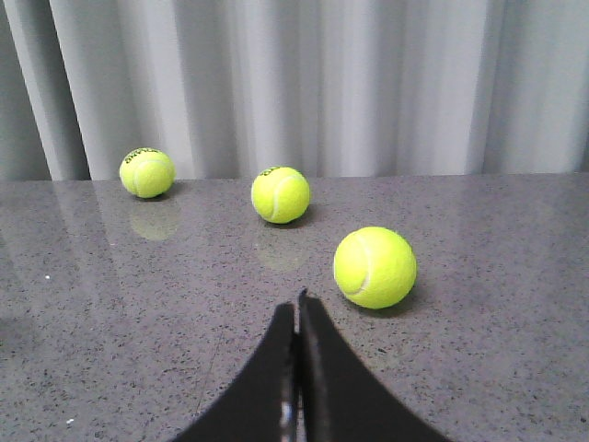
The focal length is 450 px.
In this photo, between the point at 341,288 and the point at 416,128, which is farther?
the point at 416,128

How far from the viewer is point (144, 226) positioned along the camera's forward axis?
0.547 m

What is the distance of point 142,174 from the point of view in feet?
1.923

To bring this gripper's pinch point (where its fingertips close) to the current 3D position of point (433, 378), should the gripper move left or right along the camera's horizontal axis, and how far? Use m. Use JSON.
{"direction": "right", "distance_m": 0.093}

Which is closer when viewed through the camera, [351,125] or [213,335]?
[213,335]

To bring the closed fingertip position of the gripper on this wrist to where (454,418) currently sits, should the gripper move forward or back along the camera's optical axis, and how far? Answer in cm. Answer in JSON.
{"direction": "forward", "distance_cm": 16.2}

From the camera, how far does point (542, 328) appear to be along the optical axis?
35.1 cm

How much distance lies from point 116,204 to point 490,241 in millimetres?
468

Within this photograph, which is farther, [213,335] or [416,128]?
[416,128]

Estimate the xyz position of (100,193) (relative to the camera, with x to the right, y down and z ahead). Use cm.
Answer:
(-27.5, -2.4, 65.6)

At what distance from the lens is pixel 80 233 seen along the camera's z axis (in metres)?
0.538

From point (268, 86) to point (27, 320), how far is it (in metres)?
0.411

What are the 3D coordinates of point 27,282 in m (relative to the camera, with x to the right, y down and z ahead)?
(-0.256, 0.070, 0.443)

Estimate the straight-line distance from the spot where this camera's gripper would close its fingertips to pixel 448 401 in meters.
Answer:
0.219

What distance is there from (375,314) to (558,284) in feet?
0.562

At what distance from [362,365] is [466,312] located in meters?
0.322

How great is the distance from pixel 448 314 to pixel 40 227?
0.476 metres

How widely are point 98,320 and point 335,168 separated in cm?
41.9

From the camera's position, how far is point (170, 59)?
0.611 m

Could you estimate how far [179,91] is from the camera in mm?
624

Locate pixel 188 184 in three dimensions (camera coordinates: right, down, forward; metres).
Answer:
(-0.155, -0.038, 0.679)

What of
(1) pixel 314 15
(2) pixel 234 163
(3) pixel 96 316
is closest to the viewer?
(3) pixel 96 316

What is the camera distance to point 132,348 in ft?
1.141

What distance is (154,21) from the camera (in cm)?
60.1

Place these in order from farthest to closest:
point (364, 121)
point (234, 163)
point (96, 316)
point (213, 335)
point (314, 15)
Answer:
point (234, 163) > point (364, 121) > point (314, 15) > point (96, 316) > point (213, 335)

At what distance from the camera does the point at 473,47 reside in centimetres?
59.4

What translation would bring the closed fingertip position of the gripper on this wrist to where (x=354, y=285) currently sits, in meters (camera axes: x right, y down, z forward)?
(0.047, 0.028, 0.242)
